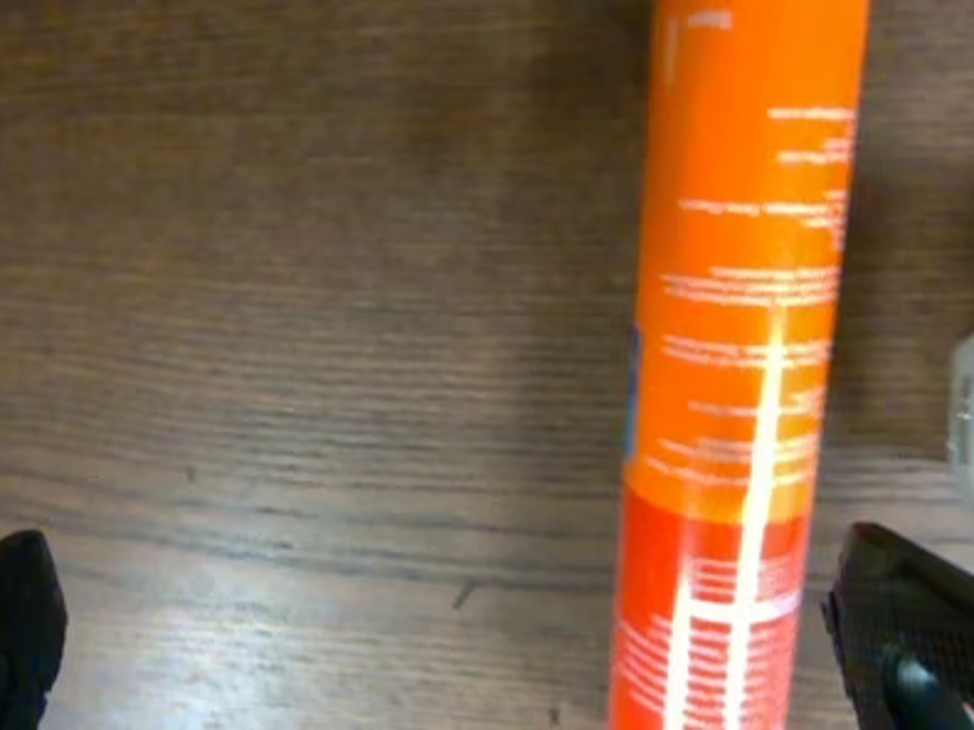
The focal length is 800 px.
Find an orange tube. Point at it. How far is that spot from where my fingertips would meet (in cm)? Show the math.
Where the fingertips would meet: pixel (446, 570), depth: about 9.5 cm
Orange tube: pixel (760, 28), depth: about 10.3 cm
Forward = object depth - fingertip depth = 10.3 - 9.5 = 0.8 cm
Right of the fingertips: about 4.1 cm
Down from the fingertips: about -6.7 cm
Straight-line distance = sqrt(forward^2 + right^2 + down^2) = sqrt(0.8^2 + 4.1^2 + (-6.7)^2) = 7.9 cm
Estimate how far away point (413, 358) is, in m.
0.153
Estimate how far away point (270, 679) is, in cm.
17.7
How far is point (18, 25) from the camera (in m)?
0.156
